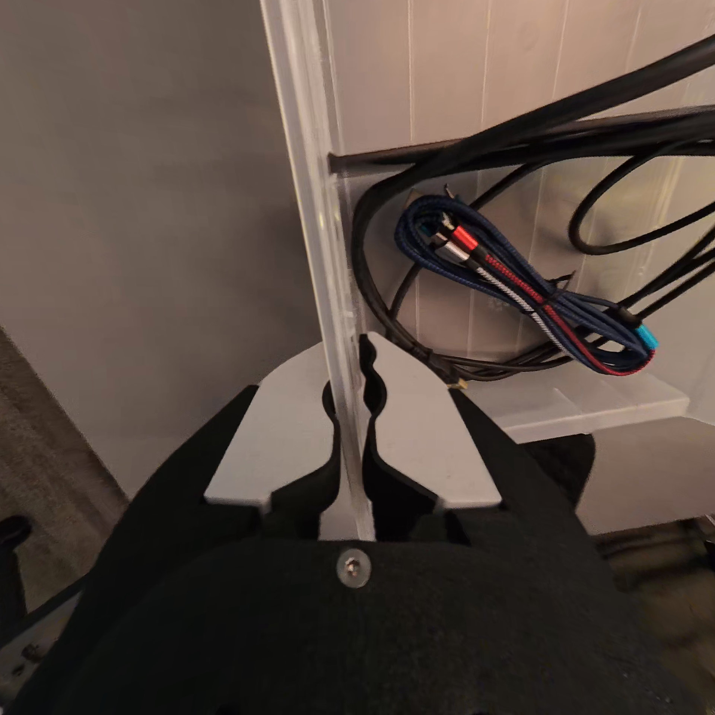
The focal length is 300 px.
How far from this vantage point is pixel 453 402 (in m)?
0.09

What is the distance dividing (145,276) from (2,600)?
1.49 meters

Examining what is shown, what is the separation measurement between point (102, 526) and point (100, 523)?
0.76 inches

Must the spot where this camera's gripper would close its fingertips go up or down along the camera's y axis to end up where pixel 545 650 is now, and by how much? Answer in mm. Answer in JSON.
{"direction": "down", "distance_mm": 49}

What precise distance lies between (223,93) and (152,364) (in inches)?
5.74

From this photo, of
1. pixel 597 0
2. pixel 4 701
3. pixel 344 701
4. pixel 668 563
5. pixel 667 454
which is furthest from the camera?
pixel 4 701

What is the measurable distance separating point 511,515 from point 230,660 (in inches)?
2.10

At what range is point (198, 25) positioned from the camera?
0.12 meters

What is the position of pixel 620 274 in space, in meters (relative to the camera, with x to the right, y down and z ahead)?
(0.166, -0.052, 0.189)

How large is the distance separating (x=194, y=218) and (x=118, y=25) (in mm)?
69

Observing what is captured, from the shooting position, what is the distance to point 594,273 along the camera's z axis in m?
0.19

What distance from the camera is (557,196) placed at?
0.537 ft

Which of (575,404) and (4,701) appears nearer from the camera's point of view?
(575,404)

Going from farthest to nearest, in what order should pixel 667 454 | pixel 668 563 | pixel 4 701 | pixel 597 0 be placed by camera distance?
pixel 4 701 > pixel 668 563 > pixel 667 454 > pixel 597 0

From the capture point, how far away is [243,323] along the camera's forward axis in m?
0.18

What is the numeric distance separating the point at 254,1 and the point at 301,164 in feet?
0.37

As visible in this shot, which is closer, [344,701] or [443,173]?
[344,701]

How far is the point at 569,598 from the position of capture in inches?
1.95

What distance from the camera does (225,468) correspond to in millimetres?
69

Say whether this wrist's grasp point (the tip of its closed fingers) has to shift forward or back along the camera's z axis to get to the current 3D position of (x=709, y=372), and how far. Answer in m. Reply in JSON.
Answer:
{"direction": "forward", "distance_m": 0.087}

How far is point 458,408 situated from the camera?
0.287 ft

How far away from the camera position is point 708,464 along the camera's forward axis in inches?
11.44

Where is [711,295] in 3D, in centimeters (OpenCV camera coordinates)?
(24.1, -4.2, 20.4)

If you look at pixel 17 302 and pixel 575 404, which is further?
pixel 575 404

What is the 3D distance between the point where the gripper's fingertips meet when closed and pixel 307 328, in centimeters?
5.0

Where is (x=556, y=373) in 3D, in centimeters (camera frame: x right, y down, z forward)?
(14.4, 1.2, 21.7)

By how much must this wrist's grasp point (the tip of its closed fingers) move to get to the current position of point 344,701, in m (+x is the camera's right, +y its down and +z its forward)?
(-0.001, 0.051, -0.107)
